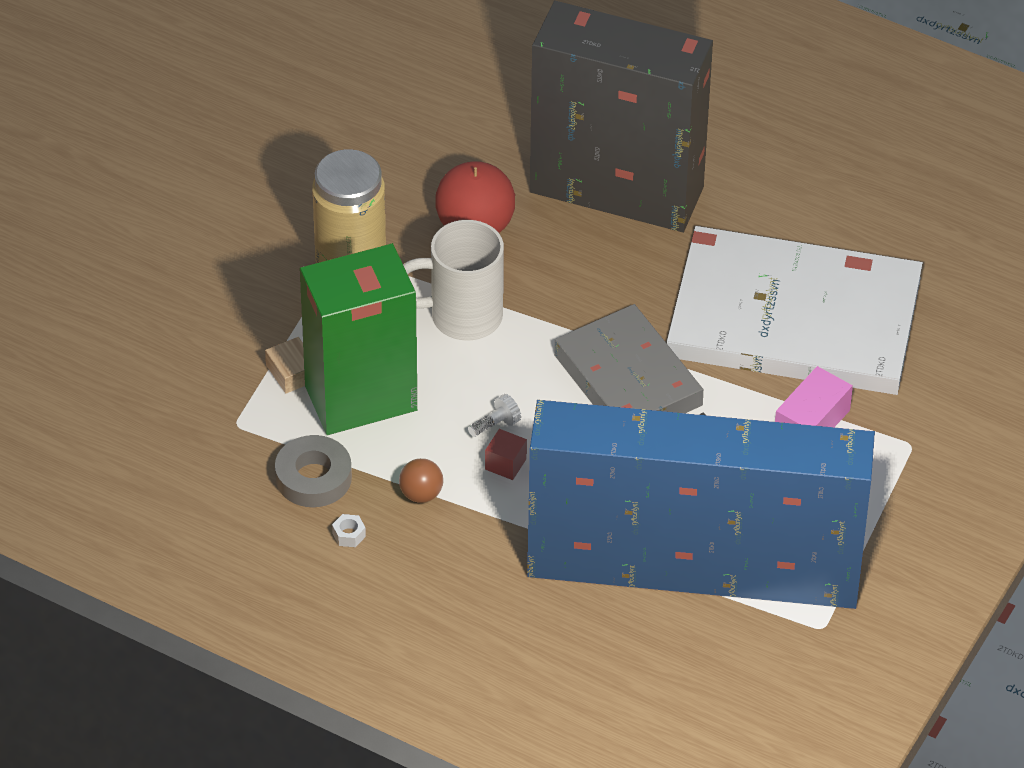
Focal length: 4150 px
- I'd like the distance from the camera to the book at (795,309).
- 3.84 meters
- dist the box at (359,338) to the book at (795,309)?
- 0.43 meters
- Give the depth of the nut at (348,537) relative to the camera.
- 3.67 meters
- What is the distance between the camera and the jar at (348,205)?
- 3.80 meters
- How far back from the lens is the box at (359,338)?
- 3.68 meters
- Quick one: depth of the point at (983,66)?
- 4.08 meters
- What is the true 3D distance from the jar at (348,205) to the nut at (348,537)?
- 0.33 meters
